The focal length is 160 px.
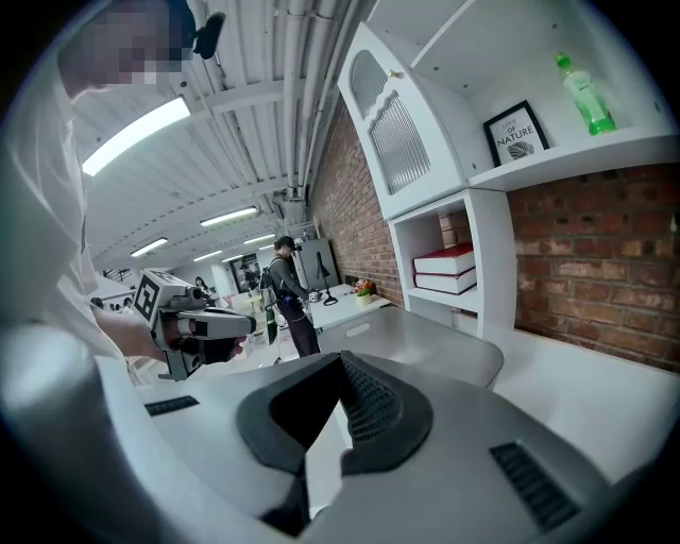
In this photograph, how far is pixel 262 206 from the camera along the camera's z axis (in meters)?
3.431

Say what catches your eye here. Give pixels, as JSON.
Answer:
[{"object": "box", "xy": [424, 341]}]

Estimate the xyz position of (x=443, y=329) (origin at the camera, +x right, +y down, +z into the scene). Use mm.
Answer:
(221, 121, 304)

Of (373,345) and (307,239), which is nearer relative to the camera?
(373,345)

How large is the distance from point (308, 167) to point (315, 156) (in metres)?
0.172

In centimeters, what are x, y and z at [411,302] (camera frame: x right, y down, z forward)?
(24.7, 9.9, 53.3)

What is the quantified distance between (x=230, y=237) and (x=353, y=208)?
3959mm

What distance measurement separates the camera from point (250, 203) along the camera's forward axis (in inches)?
116.40

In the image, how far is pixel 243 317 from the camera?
0.632ft

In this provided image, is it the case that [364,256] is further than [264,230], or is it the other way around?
[264,230]

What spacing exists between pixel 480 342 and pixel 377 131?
1.946ft

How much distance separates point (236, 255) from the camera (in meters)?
3.990

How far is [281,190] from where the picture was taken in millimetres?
3202

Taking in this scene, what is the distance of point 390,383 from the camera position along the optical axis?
67 millimetres

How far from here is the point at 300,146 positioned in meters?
1.549

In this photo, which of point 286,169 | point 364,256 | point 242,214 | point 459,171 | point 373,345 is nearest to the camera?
point 459,171

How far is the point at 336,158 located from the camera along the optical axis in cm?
146.3

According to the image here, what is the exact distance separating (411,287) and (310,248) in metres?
2.156
